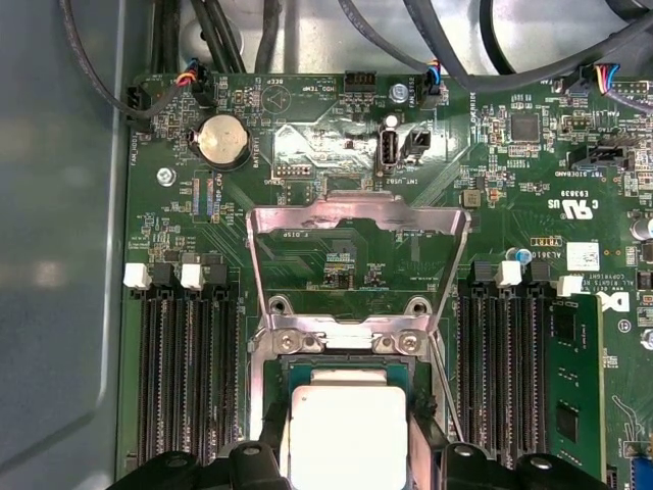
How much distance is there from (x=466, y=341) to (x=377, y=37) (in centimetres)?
11.5

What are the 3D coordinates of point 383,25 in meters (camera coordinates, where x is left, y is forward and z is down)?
(-0.027, 0.184, -0.104)

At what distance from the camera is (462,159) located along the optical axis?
166 mm

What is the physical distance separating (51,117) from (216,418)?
12.0cm

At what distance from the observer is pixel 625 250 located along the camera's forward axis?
163 mm

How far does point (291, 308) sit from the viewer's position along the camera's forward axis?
0.530ft

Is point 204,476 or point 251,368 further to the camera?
point 251,368

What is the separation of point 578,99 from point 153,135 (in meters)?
0.178

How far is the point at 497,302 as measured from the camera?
0.158 meters

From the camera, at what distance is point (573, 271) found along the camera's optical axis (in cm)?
16.3

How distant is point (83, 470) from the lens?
0.464 feet

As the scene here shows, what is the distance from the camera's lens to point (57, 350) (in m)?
0.128

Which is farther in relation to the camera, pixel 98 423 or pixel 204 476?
pixel 98 423

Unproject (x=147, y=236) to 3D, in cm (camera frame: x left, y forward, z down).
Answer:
(7.3, 16.4, -0.6)

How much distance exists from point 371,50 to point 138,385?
0.572ft

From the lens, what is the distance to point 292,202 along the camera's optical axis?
16.5cm

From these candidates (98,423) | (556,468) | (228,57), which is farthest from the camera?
(228,57)

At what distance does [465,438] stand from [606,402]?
0.059m

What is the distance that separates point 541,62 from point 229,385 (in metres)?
0.196

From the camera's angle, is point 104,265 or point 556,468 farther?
point 104,265

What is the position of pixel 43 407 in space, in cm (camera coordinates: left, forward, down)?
(8.6, 12.2, 4.8)

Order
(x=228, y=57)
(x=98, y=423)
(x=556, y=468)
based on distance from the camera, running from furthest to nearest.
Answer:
(x=228, y=57)
(x=98, y=423)
(x=556, y=468)

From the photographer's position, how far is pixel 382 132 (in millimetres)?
154
